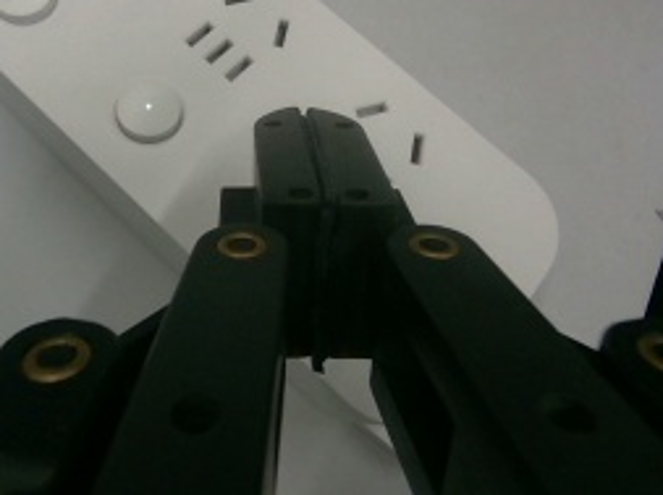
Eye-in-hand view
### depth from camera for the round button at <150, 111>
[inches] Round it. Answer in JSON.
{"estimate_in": 5}

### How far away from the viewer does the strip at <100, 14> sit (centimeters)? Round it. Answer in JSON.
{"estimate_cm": 14}

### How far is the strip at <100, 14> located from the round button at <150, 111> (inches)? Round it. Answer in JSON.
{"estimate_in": 1}

